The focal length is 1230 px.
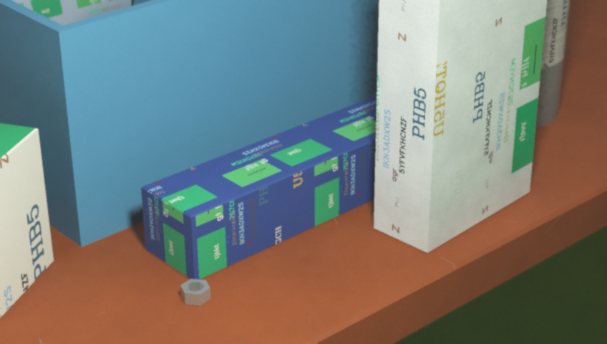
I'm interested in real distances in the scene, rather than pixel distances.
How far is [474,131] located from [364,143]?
0.065 m

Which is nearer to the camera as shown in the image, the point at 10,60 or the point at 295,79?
the point at 10,60

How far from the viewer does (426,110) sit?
60.1cm

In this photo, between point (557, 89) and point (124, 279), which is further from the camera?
point (557, 89)

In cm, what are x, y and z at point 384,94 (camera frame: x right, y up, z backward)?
(4.1, 3.9, -61.8)

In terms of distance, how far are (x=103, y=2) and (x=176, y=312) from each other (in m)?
0.333

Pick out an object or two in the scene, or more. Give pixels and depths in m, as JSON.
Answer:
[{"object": "box", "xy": [262, 192], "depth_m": 0.623}]

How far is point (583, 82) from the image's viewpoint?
83.1cm

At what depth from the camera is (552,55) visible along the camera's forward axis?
75.0cm

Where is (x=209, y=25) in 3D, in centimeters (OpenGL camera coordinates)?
(-5.0, 7.8, -65.1)

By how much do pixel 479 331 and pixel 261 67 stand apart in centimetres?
90.5

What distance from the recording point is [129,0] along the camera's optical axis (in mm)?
870

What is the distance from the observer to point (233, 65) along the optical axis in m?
0.672

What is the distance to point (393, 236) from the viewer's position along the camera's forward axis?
2.130 feet

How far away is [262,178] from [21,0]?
0.276m

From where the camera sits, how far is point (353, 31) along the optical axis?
2.390 ft

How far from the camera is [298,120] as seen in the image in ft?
2.371

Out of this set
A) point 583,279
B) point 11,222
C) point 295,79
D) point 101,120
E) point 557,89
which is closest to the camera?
point 11,222
